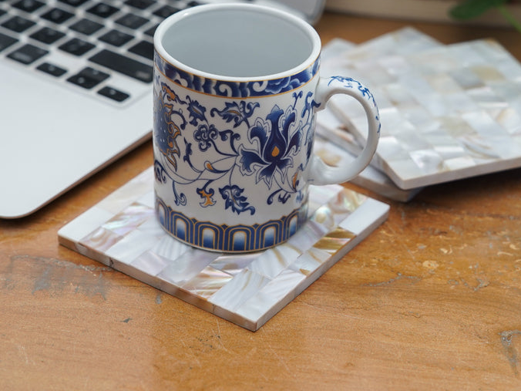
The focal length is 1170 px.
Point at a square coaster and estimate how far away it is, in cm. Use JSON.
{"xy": [215, 271], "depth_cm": 52.2}
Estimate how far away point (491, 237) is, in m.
0.573
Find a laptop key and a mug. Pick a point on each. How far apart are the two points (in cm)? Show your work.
Laptop key: pixel (122, 65), depth: about 65.2 cm
Mug: pixel (241, 126), depth: about 49.8 cm
Gap across the image: about 8.0 cm
Depth gap = 65.2 - 49.8 = 15.4 cm
Total distance = sqrt(gap across the image^2 + depth gap^2) = sqrt(8.0^2 + 15.4^2) = 17.4 cm
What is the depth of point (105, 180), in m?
0.592
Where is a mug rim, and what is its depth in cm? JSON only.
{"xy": [236, 6], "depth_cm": 54.0}
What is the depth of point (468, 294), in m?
0.537
